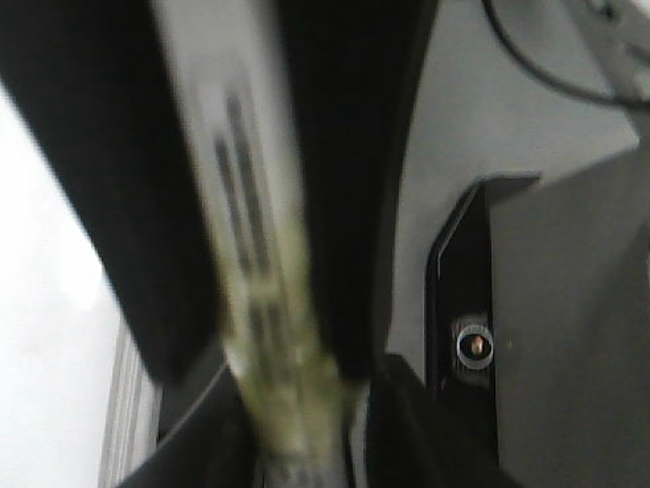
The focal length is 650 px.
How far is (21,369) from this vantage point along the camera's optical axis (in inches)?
9.56

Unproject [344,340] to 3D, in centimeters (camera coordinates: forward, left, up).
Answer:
(8.4, -0.2, -1.2)

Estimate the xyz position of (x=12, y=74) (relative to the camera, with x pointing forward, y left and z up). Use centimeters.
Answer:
(6.3, 3.0, 1.7)

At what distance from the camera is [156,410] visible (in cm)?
26.4

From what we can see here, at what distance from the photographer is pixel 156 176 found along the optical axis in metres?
0.069

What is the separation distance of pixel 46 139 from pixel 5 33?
11mm

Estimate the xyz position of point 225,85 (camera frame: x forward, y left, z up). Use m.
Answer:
(0.064, 0.010, 0.016)

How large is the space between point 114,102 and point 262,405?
46 mm

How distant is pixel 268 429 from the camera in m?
0.090

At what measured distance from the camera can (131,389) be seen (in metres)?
0.260

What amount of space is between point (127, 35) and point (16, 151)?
21.8 cm

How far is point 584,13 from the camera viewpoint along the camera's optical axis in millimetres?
460

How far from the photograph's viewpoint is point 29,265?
0.819ft

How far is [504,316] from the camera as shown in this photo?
935mm

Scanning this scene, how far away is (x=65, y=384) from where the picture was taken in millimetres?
250

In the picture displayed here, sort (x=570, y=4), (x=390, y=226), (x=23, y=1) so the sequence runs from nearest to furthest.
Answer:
1. (x=23, y=1)
2. (x=390, y=226)
3. (x=570, y=4)

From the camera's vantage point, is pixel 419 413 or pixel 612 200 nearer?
pixel 419 413

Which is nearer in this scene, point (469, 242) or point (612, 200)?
point (612, 200)

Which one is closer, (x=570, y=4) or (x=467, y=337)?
(x=570, y=4)

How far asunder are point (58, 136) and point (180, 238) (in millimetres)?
17

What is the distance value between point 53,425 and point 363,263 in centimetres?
21.0

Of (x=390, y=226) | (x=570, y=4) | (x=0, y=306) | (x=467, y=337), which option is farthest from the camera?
(x=467, y=337)

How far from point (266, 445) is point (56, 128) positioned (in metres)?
0.052
